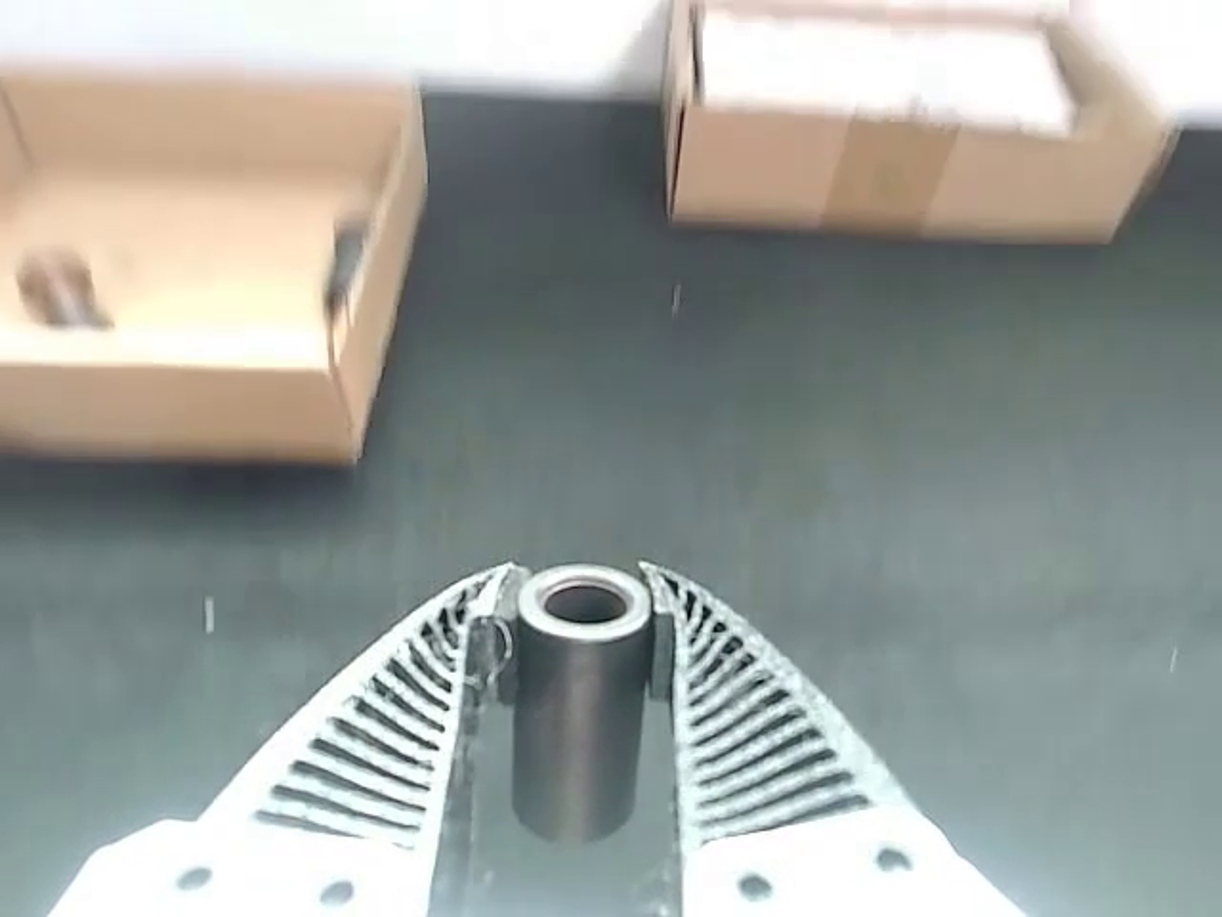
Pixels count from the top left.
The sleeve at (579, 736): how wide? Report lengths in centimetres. About 1.9 centimetres across.
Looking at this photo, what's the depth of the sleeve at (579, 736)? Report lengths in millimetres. About 120 millimetres from the camera.
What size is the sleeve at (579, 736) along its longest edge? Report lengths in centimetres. I'd say 4.2 centimetres.
